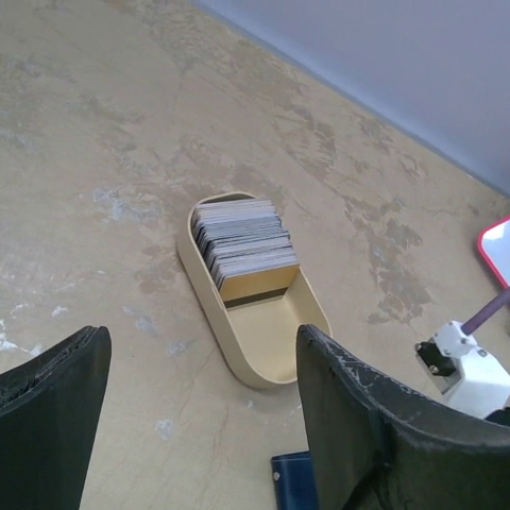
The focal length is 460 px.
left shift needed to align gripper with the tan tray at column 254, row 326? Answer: no
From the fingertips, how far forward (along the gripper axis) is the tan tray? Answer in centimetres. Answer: Projected onto the approach axis, the distance from the fingertips to the tan tray comes to 17.5 cm.
